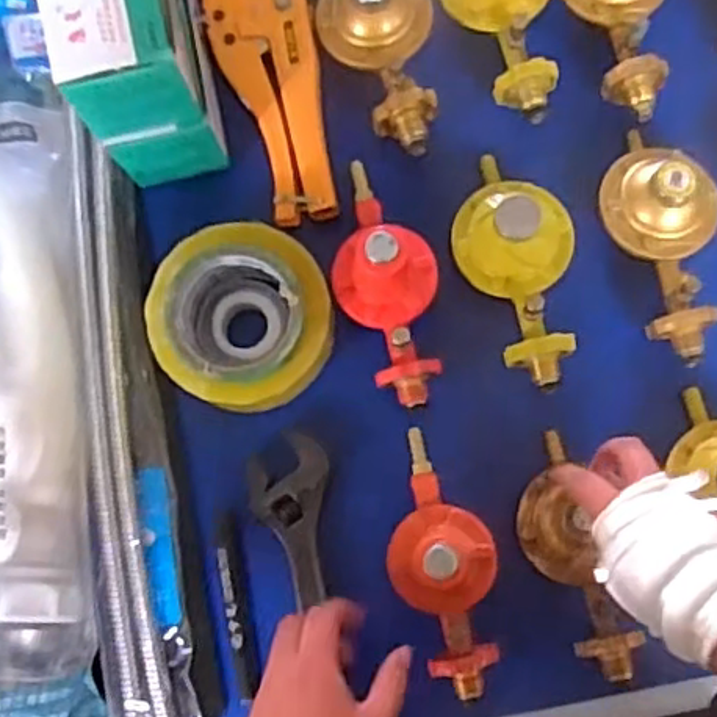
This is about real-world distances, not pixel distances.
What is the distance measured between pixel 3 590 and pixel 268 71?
1.348ft

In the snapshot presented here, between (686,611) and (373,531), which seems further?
(373,531)

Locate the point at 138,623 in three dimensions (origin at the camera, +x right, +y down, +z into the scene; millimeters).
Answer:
(-153, 186, 617)

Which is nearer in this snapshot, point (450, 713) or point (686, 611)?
point (686, 611)

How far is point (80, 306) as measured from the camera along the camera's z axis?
0.659 meters

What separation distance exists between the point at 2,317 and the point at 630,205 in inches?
17.28

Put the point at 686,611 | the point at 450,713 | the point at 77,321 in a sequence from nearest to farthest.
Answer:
1. the point at 686,611
2. the point at 450,713
3. the point at 77,321

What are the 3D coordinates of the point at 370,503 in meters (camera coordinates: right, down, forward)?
(0.009, 0.104, 0.633)

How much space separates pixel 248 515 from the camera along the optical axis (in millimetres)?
639

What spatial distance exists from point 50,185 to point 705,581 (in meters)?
0.519

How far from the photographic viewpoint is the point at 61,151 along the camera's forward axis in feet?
2.249

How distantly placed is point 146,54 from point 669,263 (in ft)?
1.216

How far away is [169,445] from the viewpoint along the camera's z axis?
25.48 inches

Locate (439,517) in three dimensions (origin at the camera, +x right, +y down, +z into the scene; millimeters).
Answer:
(54, 106, 588)

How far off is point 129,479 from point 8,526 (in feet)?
0.294

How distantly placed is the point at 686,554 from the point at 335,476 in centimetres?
25.5

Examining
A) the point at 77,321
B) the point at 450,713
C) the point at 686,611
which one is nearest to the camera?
the point at 686,611

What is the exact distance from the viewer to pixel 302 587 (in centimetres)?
62.8

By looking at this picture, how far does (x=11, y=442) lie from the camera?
0.593 metres

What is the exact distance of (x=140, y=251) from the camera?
2.275 feet

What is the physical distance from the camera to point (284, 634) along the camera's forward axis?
20.79 inches

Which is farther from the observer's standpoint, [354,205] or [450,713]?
[354,205]

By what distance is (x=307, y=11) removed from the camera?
688 millimetres
